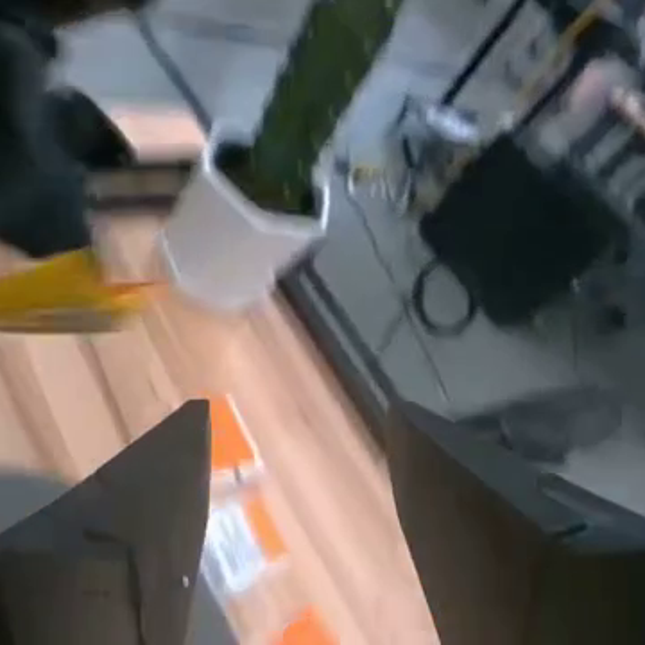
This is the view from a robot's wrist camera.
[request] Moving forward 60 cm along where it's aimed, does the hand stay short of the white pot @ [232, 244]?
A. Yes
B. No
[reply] B
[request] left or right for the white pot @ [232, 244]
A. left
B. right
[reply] A
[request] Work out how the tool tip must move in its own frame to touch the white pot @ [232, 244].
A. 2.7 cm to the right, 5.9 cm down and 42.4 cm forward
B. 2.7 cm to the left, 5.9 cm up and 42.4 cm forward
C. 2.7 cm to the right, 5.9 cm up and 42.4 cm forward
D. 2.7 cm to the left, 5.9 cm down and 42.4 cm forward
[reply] D
